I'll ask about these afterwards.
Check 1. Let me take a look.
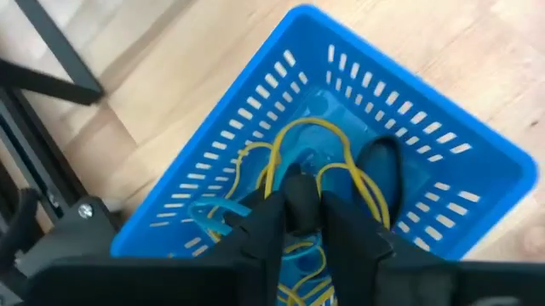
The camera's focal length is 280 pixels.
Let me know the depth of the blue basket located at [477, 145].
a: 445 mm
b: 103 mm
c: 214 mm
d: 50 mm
b
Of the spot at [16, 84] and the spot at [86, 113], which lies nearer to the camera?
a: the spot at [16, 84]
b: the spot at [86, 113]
a
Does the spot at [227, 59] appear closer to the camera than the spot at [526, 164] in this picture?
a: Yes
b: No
b
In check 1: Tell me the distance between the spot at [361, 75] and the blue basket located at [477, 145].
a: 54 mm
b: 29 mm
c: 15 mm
a
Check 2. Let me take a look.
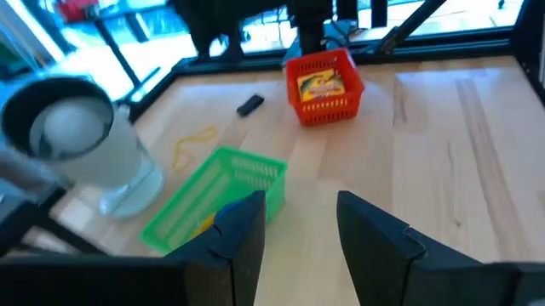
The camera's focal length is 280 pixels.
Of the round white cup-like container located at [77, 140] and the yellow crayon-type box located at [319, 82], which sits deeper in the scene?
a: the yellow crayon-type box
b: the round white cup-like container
a
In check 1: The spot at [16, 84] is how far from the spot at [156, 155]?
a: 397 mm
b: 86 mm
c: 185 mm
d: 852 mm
b
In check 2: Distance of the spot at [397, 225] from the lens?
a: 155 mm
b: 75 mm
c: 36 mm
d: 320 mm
b
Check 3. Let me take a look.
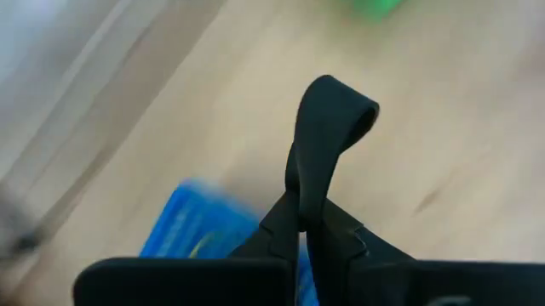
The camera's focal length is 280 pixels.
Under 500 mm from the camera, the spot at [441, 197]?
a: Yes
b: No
a
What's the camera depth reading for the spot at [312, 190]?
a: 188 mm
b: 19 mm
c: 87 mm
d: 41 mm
c
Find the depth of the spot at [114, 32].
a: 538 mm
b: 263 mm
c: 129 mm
b
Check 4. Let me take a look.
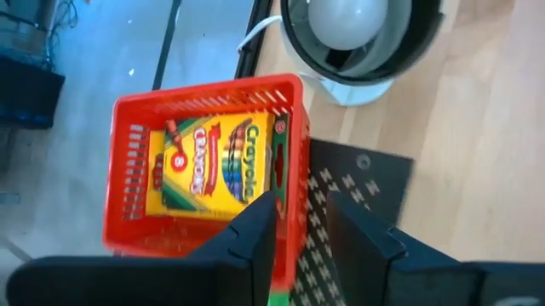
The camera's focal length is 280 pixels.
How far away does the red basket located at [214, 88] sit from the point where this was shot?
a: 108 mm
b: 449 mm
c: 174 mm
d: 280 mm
c
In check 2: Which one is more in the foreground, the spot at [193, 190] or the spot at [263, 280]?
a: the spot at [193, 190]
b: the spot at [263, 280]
b
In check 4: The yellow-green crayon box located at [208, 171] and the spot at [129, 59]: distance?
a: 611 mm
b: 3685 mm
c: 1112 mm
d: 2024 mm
d
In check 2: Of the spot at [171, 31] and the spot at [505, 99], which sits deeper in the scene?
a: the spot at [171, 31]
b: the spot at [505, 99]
a
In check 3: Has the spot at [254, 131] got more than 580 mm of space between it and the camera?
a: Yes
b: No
b
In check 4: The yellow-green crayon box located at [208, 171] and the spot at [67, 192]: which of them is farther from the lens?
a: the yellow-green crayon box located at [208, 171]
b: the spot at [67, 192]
b
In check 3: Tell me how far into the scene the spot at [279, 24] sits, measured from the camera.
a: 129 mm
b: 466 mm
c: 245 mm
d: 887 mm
c
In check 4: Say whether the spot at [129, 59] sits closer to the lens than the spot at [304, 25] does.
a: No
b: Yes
a
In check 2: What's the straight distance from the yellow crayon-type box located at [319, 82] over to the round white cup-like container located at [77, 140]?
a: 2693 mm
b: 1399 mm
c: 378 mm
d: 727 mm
c
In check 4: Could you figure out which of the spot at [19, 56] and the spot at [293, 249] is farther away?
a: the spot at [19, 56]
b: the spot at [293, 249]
a
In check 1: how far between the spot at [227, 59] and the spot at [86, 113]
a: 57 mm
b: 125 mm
b
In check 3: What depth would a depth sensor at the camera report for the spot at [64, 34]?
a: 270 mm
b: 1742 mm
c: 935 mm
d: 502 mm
a
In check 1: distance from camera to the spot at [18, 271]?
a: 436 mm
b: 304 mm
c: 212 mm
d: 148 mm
d
